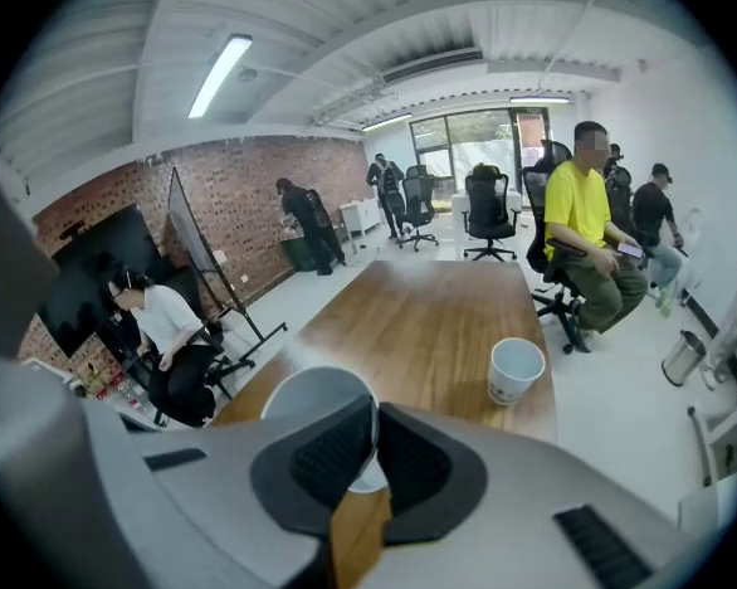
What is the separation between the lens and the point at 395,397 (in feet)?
0.996

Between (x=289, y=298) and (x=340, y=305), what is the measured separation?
2.144 m

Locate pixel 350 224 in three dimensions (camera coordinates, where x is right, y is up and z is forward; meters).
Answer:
(-0.426, 1.624, 4.267)

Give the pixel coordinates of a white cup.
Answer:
(312, 398)

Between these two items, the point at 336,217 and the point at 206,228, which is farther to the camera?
the point at 336,217

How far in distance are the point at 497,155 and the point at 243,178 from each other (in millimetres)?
5319

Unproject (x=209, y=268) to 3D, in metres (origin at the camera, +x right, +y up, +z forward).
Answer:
(-1.472, 0.244, 1.461)

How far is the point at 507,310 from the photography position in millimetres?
406

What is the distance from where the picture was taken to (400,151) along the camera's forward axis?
14.231ft

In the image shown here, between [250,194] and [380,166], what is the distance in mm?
2183

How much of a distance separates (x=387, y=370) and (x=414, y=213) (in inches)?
104.16

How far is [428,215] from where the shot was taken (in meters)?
2.580

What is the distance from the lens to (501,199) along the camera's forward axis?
180.7 cm

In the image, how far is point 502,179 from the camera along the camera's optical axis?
1710mm

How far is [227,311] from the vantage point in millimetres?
2204

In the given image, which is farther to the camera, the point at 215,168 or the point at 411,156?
the point at 411,156

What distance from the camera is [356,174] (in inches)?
176.12

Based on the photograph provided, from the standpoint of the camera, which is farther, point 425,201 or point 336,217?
point 336,217
